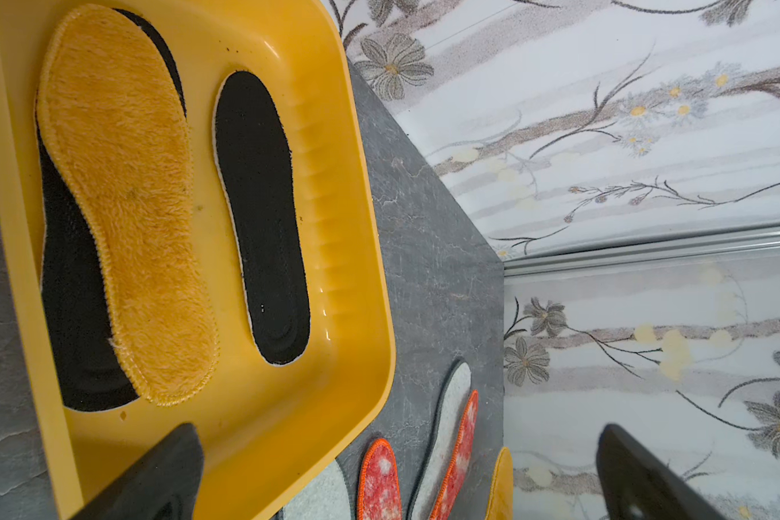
If this photo were printed on thin paper and viewed from the back against a light, which side would the black insole at pixel (250, 140) be on, right or left?
right

To help someone find the black insole at pixel (250, 140), should I tell them to look right of the orange-yellow insole at pixel (112, 121) in the image?
yes

